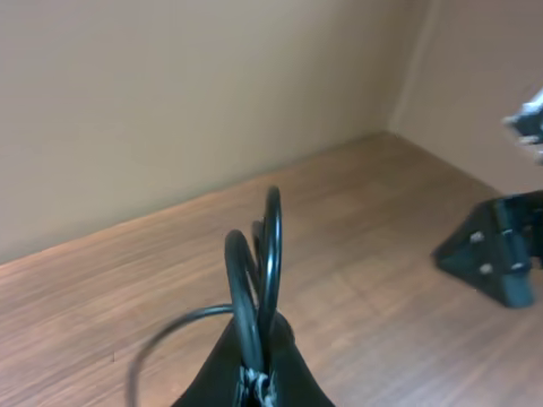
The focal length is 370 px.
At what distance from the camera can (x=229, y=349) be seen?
0.072 meters

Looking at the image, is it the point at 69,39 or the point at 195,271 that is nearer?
the point at 69,39

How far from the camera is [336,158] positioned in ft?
2.856

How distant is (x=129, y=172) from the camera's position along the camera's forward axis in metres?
0.611

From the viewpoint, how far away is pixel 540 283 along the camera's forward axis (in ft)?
2.056

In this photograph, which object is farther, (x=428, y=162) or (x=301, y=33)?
(x=428, y=162)

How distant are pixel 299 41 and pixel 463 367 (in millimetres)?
583

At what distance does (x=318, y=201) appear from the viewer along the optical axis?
74.0 centimetres

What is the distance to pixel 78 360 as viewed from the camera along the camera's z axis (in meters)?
0.445

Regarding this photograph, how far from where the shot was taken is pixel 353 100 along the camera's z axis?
2.823 ft

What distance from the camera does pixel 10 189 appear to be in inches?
20.03

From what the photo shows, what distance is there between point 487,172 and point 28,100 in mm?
890

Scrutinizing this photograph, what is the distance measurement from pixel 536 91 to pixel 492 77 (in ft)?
0.286

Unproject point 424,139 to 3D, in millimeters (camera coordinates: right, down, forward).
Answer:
(388, -162, 940)

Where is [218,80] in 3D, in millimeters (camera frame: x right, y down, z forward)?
(-89, -207, 617)

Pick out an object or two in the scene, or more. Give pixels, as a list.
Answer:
- cables (267, 293)

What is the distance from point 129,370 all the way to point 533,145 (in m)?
0.470

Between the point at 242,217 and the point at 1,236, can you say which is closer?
the point at 1,236
